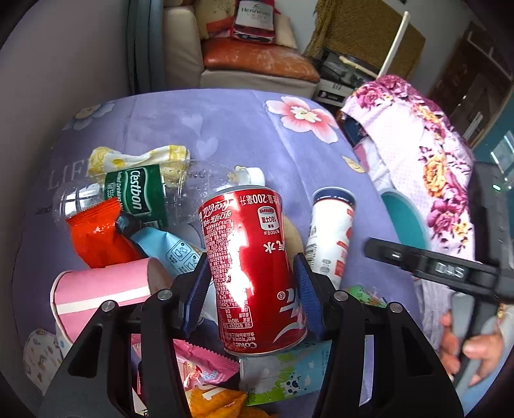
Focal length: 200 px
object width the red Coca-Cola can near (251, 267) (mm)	45
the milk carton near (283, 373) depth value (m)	0.122
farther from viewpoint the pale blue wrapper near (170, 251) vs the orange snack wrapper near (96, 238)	pale blue wrapper
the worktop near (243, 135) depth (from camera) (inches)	11.8
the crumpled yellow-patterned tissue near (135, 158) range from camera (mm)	201
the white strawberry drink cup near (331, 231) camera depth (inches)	7.5
